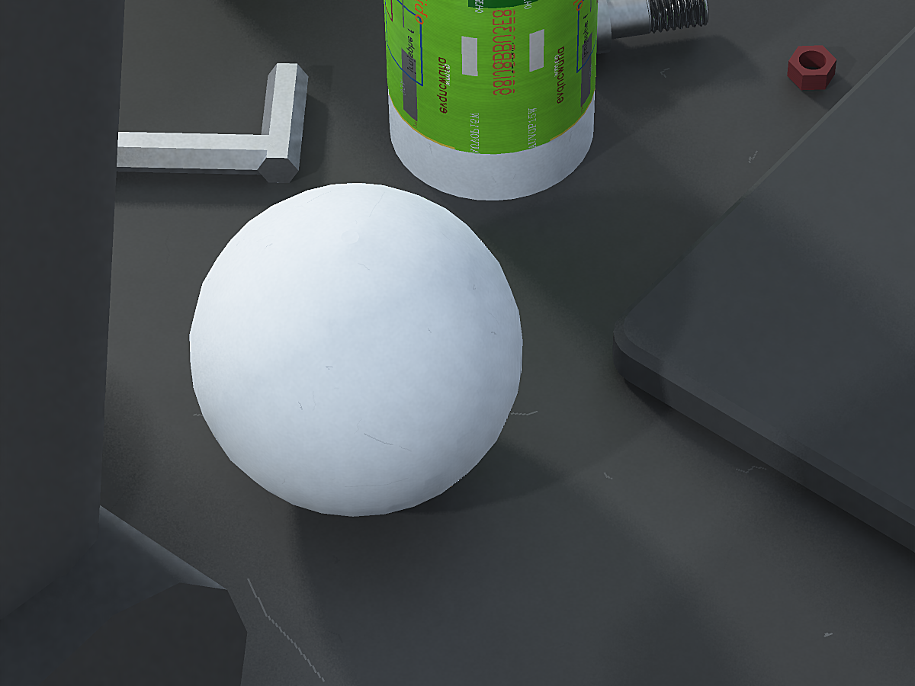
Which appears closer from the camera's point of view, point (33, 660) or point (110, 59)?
point (110, 59)

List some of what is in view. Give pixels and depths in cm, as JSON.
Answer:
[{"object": "nut", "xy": [813, 59], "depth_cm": 71.8}]

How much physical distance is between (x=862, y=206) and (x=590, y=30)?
0.07 meters

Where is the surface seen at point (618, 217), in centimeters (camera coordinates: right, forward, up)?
(3.6, 68.9, 2.8)

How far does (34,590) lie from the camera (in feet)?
1.28

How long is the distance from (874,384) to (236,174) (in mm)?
155

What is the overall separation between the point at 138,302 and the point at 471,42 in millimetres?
93

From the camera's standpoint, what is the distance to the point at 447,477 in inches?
23.99

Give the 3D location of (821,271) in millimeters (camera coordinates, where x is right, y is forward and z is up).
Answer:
(78, 662, 15)

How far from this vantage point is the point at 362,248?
1.949 ft

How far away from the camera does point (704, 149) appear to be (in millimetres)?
702

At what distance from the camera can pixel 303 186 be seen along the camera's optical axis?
2.285 ft

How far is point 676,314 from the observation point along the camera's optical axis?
2.147ft

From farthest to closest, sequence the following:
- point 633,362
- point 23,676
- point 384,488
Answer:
point 633,362 > point 384,488 > point 23,676

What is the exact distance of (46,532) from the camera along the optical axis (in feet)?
1.26

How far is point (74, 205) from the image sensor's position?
35.4 cm

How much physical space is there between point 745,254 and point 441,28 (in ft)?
0.27
